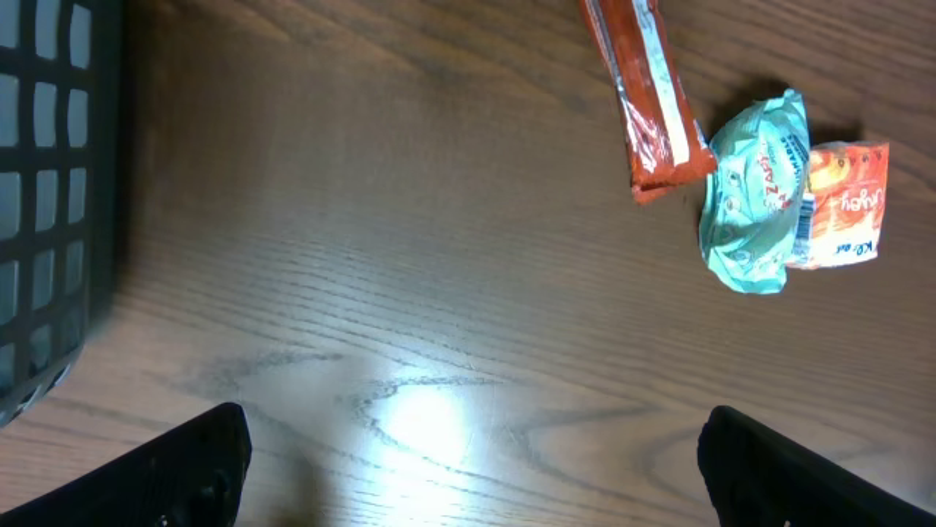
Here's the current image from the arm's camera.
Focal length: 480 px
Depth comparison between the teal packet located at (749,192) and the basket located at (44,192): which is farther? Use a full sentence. Out of the teal packet located at (749,192) and the basket located at (44,192), the one further from the camera is the teal packet.
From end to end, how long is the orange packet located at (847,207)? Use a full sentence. The length of the orange packet located at (847,207) is about 0.075 metres.
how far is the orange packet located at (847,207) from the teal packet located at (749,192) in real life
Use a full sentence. Going straight from the teal packet located at (749,192) to the orange packet located at (847,207) covers 0.062 metres.
